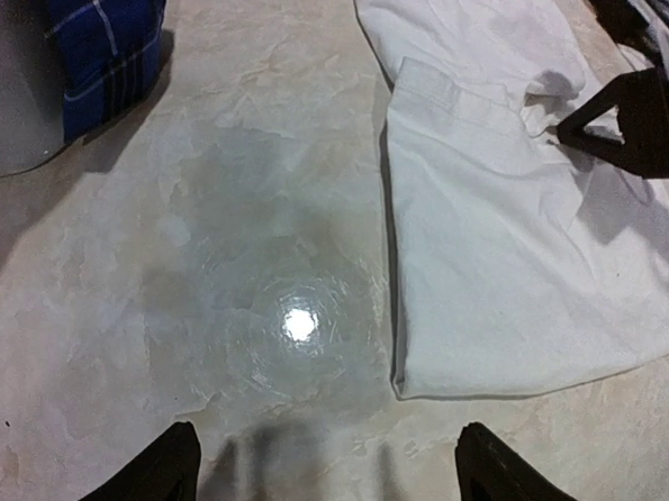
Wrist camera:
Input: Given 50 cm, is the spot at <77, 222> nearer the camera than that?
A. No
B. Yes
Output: B.
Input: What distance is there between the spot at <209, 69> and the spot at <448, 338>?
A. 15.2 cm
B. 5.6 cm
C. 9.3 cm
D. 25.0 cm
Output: D.
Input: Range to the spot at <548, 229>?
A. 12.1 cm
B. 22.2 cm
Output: B.
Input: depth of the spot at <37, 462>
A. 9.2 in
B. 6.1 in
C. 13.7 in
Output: B.
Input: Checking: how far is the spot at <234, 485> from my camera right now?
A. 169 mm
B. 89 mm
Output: A.
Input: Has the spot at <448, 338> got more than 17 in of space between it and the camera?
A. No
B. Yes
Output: A.
